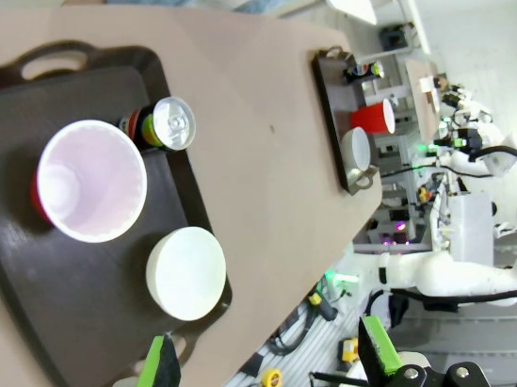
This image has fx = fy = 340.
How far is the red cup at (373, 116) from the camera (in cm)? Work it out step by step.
Actual size ~ 8.0 cm
Edges: (373, 104), (373, 133)
Size in the image = 133 - 104 = 29 px
Depth = focal length * actual size / size in the image = 340 * 8.0 / 29 = 93.8 cm
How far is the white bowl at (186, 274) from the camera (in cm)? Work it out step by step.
Actual size ~ 10.9 cm
Edges: (185, 228), (185, 320)
Size in the image = 320 - 228 = 92 px
Depth = focal length * actual size / size in the image = 340 * 10.9 / 92 = 40.3 cm
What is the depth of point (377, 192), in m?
1.111
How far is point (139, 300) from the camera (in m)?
0.395
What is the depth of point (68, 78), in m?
0.334
